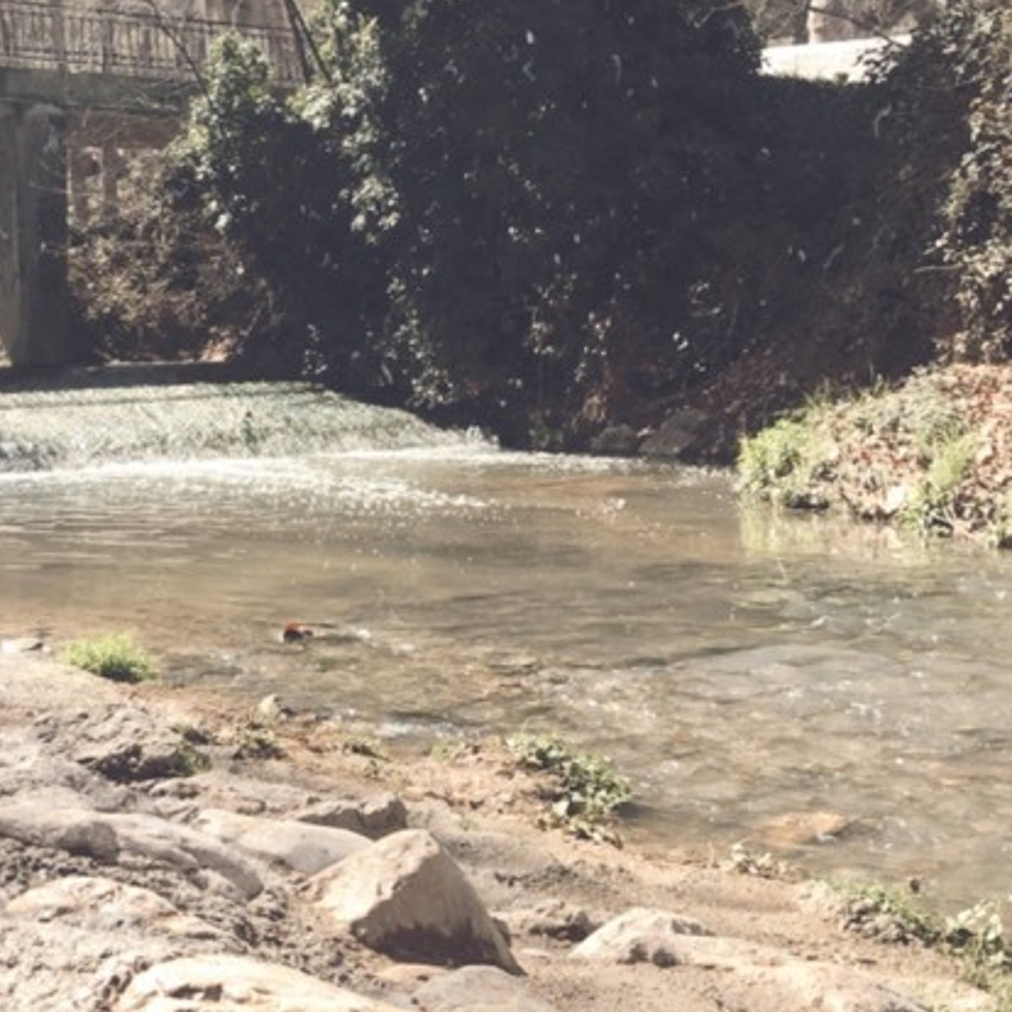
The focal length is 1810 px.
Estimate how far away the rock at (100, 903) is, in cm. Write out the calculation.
Edge pixels: (5, 909), (220, 929)
Real size ~ 32.7 cm
Apparent size = sqrt((220 - 5)**2 + (929 - 909)**2) = 216 px
Distance = focal length * real size / apparent size = 1810 * 32.7 / 216 = 274.0 cm
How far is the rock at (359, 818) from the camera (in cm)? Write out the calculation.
Edge pixels: (297, 821), (409, 817)
Real size ~ 27.5 cm
Apparent size = sqrt((409 - 297)**2 + (821 - 817)**2) = 112 px
Distance = focal length * real size / apparent size = 1810 * 27.5 / 112 = 444.4 cm
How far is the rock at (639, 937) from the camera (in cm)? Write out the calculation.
Edge pixels: (587, 935), (701, 938)
Real size ~ 24.2 cm
Apparent size = sqrt((701 - 587)**2 + (938 - 935)**2) = 114 px
Distance = focal length * real size / apparent size = 1810 * 24.2 / 114 = 384.2 cm
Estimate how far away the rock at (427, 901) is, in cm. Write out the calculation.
Edge pixels: (313, 882), (517, 973)
Real size ~ 40.8 cm
Apparent size = sqrt((517 - 313)**2 + (973 - 882)**2) = 223 px
Distance = focal length * real size / apparent size = 1810 * 40.8 / 223 = 331.2 cm
